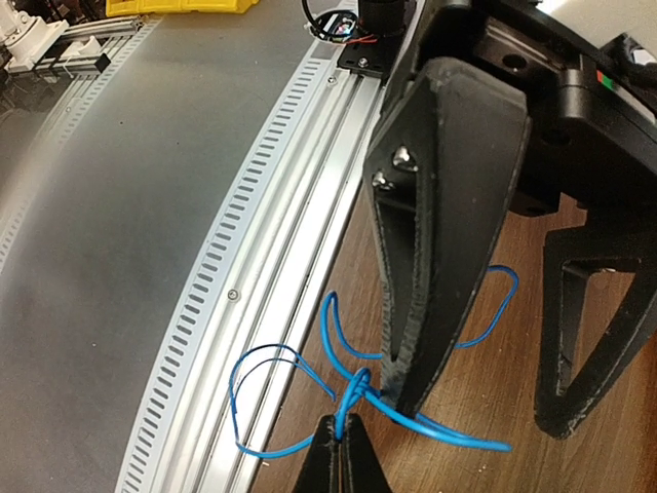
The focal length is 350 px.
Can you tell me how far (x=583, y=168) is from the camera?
71mm

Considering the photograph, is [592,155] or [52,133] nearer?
[592,155]

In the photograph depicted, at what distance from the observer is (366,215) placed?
329mm

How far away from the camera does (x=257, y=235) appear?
1.079ft

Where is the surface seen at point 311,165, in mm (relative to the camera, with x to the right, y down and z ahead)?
(-23, -80, 352)

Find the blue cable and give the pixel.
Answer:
(354, 395)

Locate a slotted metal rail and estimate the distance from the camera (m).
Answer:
[257, 277], 0.315 m

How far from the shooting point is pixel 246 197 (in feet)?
1.131

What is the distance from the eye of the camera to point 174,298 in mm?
313

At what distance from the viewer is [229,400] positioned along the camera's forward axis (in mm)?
277

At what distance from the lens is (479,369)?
0.270 meters

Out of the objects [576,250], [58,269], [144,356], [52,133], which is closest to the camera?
[576,250]

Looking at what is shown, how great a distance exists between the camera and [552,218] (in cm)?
31.1

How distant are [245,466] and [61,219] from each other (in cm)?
38.0

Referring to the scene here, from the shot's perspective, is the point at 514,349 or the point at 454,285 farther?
the point at 514,349

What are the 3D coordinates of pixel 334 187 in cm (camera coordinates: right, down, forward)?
(0.0, -5.6, 34.1)

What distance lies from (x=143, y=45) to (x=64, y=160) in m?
0.246

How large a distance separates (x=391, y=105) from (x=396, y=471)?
0.910 ft

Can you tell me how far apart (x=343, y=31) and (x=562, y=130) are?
463 mm
